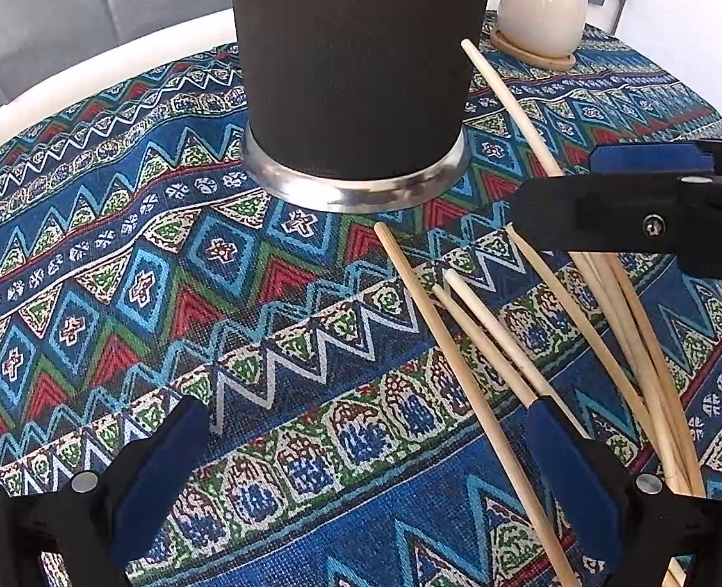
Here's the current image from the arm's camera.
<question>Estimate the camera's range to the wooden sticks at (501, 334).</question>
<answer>13.2 centimeters</answer>
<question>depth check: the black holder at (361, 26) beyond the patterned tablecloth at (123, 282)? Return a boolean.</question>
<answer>false</answer>
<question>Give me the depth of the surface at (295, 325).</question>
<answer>13.5 centimeters</answer>
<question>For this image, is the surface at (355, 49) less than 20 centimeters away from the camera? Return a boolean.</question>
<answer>true</answer>
